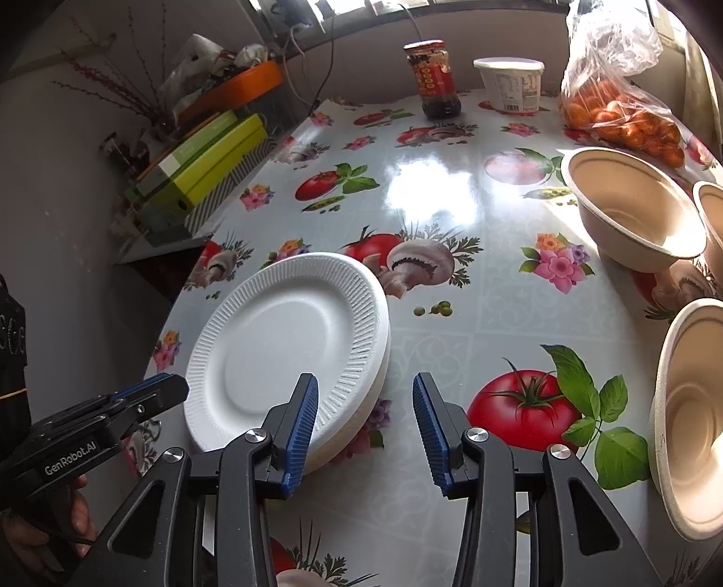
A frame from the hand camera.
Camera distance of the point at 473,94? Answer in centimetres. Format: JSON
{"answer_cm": 43.7}
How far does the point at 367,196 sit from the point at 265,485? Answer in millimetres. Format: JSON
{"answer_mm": 286}
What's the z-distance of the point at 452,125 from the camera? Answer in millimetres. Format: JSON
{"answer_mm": 357}
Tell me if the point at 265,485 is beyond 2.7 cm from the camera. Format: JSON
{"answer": true}
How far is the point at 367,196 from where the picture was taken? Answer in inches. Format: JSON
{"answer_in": 11.7}
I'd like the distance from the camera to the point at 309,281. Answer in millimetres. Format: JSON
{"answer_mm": 222}
